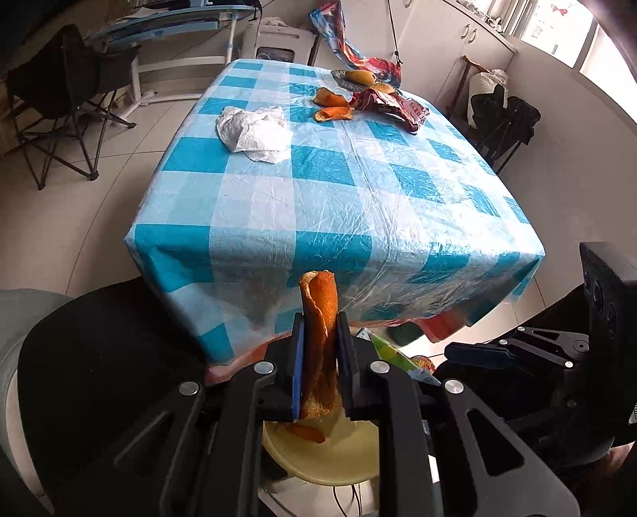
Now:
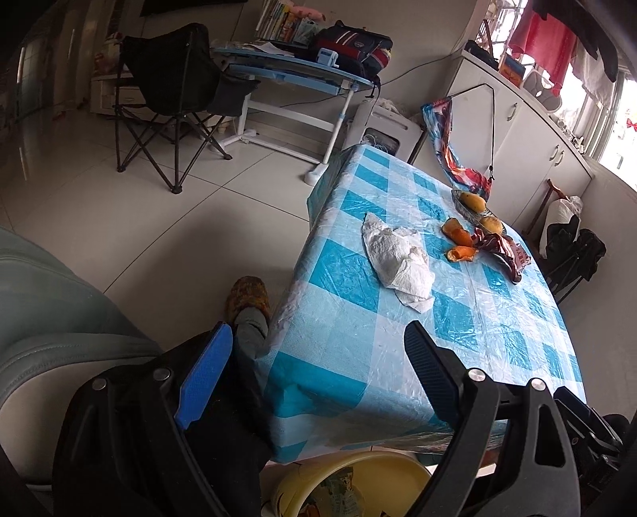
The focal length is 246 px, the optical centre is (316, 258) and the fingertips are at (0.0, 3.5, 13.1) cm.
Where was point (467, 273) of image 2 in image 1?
[343, 128]
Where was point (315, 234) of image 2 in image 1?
[173, 138]
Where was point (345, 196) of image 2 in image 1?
[205, 103]
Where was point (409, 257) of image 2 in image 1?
[255, 123]
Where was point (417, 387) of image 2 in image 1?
[267, 221]
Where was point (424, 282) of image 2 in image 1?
[276, 138]
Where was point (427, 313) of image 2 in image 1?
[283, 162]
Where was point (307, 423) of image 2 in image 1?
[204, 297]
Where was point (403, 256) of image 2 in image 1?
[249, 124]
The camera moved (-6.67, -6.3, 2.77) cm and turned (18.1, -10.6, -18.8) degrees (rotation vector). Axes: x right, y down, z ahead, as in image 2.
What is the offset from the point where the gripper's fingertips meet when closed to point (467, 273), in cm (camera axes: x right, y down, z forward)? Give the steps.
Same point in image 1: (343, 128)
Lens distortion: too large to triangulate
Estimated depth ~ 26.2 cm
Right of the camera ~ 18.7 cm
Down from the camera ~ 1.9 cm
Offset = (right, down, depth) - fingertips = (18.7, 1.9, 26.2) - (0.0, 3.5, 13.1) = (18.7, -1.6, 13.1) cm
Is that point where the fingertips would close? no
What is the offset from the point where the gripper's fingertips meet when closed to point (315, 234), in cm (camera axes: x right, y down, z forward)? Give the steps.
Same point in image 1: (173, 138)
Lens distortion: too large to triangulate
Estimated depth ~ 22.0 cm
Right of the camera = (x - centre x) * depth / focal length = (315 - 316) * 22.0 / 246 = -0.1 cm
Down from the camera = (y - centre y) * depth / focal length = (234 - 258) * 22.0 / 246 = -2.1 cm
Offset = (right, down, depth) - fingertips = (-0.1, -2.1, 22.0) - (0.0, 3.5, 13.1) = (-0.1, -5.6, 8.9) cm
Is that point where the fingertips would close? no
